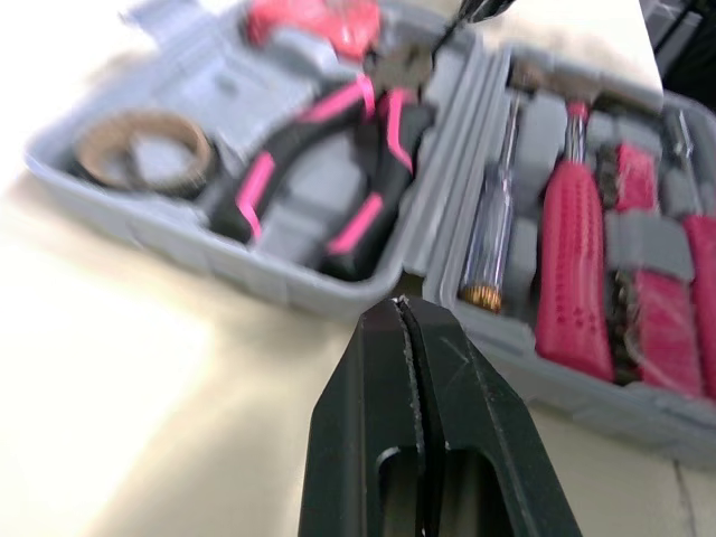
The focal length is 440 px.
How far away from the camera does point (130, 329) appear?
120mm

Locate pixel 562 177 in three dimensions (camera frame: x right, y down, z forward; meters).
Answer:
(0.078, -0.036, 0.170)

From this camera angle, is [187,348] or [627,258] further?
[627,258]

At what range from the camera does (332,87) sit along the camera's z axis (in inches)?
7.05

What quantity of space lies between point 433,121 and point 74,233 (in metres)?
0.135

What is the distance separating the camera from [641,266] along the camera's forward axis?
5.80 inches

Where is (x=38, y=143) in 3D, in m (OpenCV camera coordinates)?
(-0.100, -0.040, 0.134)

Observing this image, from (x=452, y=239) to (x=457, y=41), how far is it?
13.5 cm

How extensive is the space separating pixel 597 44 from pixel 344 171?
0.898ft

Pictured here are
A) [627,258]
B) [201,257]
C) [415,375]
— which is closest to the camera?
[415,375]

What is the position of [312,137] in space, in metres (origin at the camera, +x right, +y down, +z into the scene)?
(-0.017, -0.048, 0.156)

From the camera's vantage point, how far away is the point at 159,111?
14.9cm

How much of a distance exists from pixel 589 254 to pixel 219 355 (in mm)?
119

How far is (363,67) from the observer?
0.653 feet

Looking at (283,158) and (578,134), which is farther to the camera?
(578,134)

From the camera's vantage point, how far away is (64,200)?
0.130 meters

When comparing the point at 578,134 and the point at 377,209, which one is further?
the point at 578,134

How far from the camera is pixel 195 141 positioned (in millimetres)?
145

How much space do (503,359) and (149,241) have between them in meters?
0.106

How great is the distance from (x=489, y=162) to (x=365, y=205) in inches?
2.38

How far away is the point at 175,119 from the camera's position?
0.148 metres

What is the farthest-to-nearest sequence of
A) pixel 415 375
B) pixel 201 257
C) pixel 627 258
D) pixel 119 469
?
pixel 627 258
pixel 201 257
pixel 119 469
pixel 415 375

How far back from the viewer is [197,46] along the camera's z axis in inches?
7.44
